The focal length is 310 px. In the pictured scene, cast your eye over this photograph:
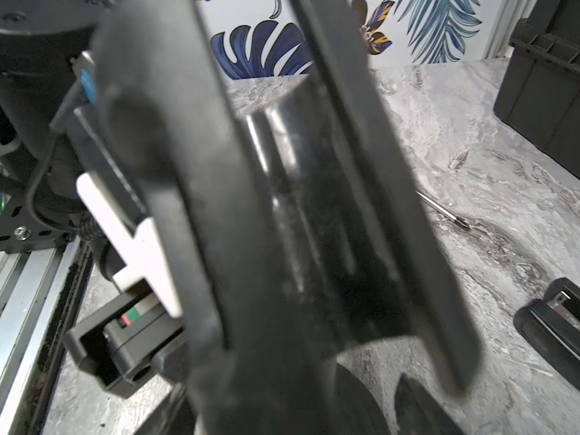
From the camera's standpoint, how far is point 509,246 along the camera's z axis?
300mm

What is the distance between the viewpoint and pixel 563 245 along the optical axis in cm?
29.9

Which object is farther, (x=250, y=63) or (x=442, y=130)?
(x=250, y=63)

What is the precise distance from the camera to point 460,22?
0.645 metres

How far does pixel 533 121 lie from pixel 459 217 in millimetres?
202

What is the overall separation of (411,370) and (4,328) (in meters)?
0.310

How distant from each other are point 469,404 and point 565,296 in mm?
112

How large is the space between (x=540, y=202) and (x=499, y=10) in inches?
20.24

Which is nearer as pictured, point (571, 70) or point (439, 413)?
point (439, 413)

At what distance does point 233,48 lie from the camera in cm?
60.6

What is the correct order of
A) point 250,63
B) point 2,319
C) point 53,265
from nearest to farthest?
point 2,319, point 53,265, point 250,63

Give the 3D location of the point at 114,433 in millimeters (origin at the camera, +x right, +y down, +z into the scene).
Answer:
(-111, 128, 202)

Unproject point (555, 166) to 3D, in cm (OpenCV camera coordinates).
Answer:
(33.3, -5.9, 38.3)

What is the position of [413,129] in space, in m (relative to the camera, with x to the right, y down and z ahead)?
(0.180, -0.120, 0.452)

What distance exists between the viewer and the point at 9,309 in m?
0.260

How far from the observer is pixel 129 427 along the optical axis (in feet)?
0.668

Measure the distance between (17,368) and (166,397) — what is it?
0.225 meters

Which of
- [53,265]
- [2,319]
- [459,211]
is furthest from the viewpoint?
[459,211]

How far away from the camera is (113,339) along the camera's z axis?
0.114 metres

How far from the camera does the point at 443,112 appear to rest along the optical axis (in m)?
0.483

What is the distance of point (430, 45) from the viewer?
0.665m

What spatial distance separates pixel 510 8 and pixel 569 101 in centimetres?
42.2

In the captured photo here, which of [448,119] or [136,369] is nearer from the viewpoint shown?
[136,369]
